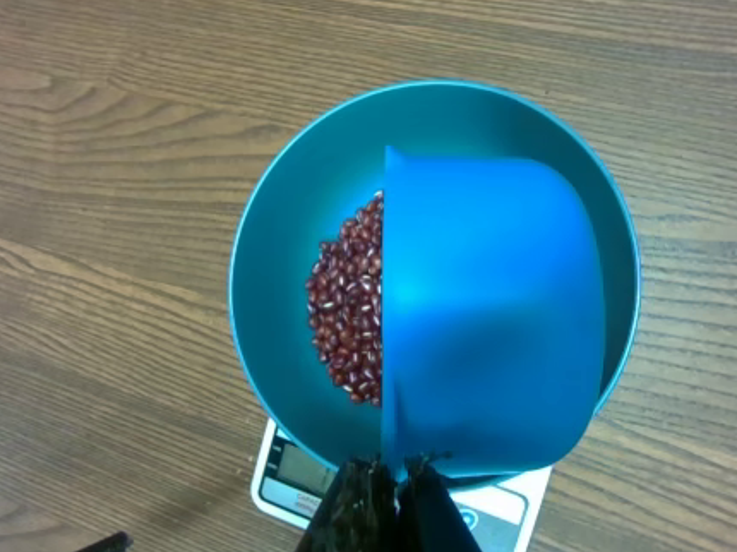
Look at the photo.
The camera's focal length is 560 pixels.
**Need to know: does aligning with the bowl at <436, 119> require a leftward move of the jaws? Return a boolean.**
false

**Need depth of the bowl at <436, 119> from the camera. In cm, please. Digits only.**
25.3

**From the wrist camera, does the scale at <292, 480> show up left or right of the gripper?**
left

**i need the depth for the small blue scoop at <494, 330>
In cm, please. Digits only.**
10.0

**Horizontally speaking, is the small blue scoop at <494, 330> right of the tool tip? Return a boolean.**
true

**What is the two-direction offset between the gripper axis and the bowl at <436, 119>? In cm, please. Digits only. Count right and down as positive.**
1.4, -3.5

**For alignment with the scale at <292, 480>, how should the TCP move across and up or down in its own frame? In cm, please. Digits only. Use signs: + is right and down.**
-6.3, 15.6

